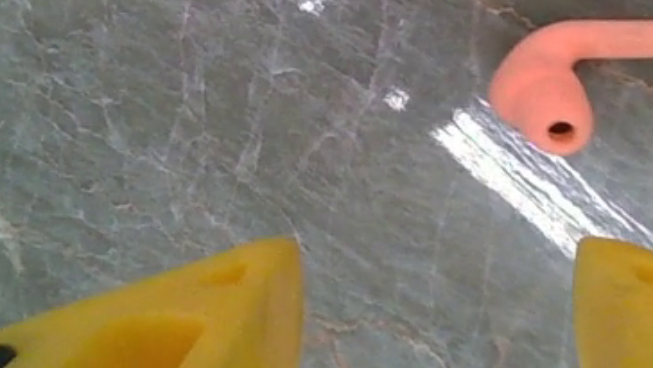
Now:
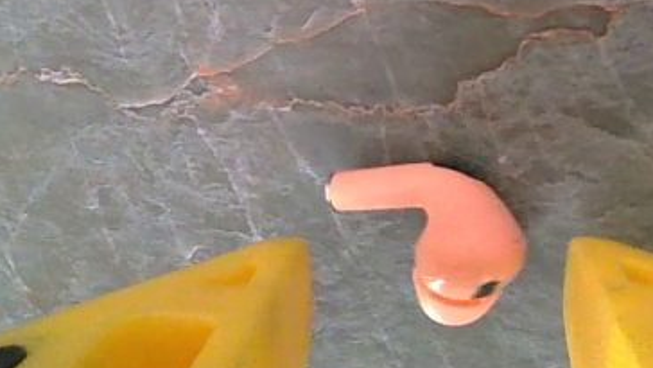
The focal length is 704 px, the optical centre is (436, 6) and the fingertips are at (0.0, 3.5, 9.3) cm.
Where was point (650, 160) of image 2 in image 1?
out of view
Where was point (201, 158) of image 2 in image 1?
[362, 2]
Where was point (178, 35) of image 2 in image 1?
out of view
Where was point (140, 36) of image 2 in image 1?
out of view
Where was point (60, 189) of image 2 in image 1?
out of view
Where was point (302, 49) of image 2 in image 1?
out of view
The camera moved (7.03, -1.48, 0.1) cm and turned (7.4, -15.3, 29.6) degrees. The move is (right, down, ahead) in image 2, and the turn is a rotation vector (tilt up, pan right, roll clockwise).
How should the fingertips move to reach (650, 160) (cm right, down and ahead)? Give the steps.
Same point in image 1: out of view, so can't triangulate
Depth by eye ≈ 9.3 cm
Right of the camera = (x - centre x) * depth / focal length = (650 - 436) * 9.3 / 704 = 2.8 cm
Down from the camera = (y - centre y) * depth / focal length = (160 - 6) * 9.3 / 704 = 2.0 cm
From the fingertips = (right, down, depth) - fingertips = (2.8, 2.0, 9.3) - (0.0, 3.5, 9.3) = (2.8, -1.5, 0.0) cm
Between the fingers? maybe
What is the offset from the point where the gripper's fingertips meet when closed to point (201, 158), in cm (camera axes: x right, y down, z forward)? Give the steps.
Same point in image 1: (362, 2)
Lens distortion: small
Corrected for the turn = (362, 2) rotated by (-7.4, 15.3, -29.6) degrees = (575, 80)
Disparity in x = 575 - 201 = 374 px
Pixels from centre = 575 - 436 = 139 px
Depth = (focal length * move right - pixels from centre * move ahead) / disparity = (704 * 7.03 - 139 * 0.1) / 374 = (4949.12 - 13.9) / 374 = 4935.22 / 374 = 13.2 cm
Right of the camera = (x - centre x) * depth / focal length = (201 - 436) * 13.2 / 704 = -4.4 cm
Down from the camera = (y - centre y) * depth / focal length = (158 - 6) * 13.2 / 704 = 2.8 cm
From the fingertips = (right, down, depth) - fingertips = (-4.4, 2.8, 13.2) - (0.0, 3.5, 9.3) = (-4.4, -0.7, 3.9) cm
Between the fingers? no
